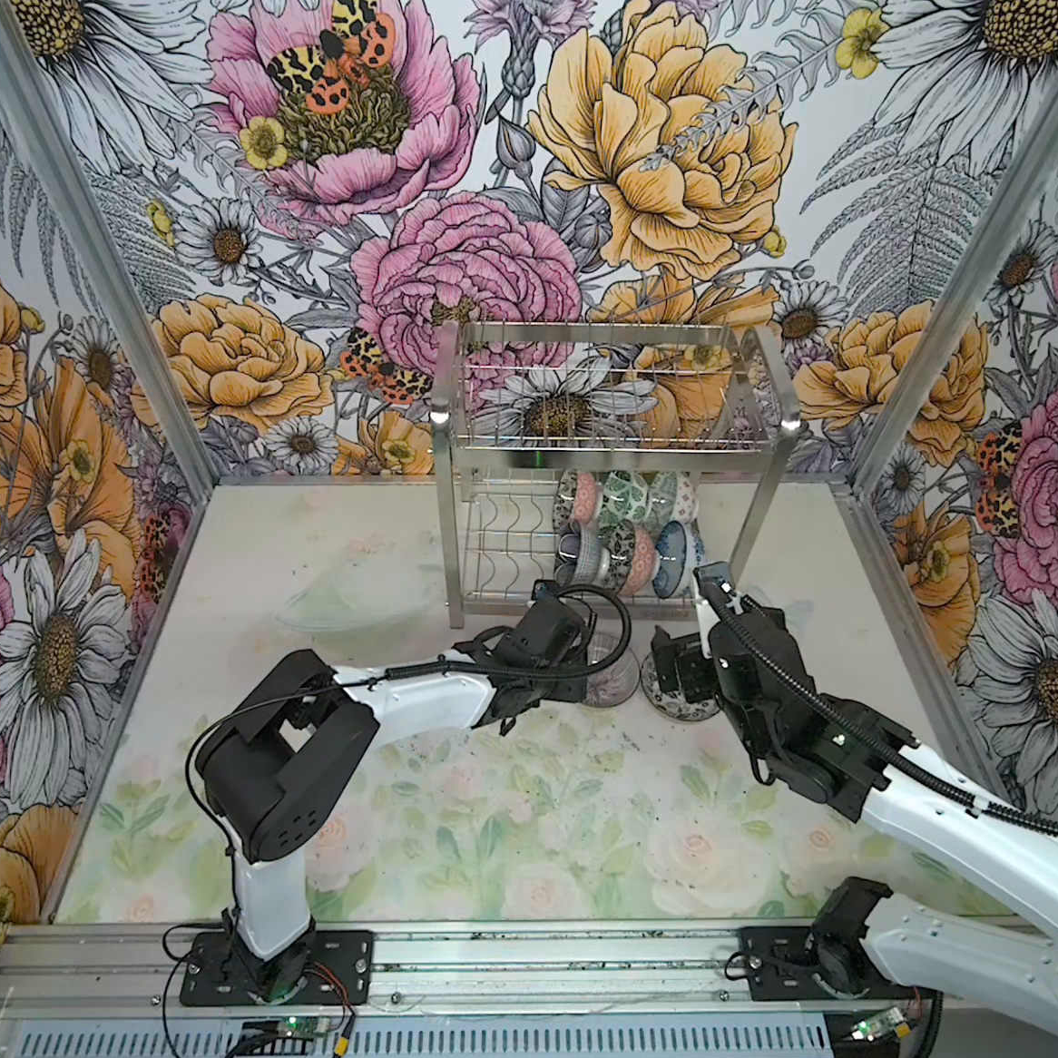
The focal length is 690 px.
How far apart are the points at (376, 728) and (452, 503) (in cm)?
38.6
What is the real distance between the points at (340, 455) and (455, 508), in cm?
46.0
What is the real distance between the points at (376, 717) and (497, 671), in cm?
20.0
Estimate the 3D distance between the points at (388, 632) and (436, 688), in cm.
44.1
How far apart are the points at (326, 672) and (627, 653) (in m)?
0.341
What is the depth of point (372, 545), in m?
1.130
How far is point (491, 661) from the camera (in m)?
0.704
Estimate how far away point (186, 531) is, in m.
1.207
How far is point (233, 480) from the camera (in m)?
1.255
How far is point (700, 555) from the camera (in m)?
0.974
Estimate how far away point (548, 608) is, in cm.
72.7
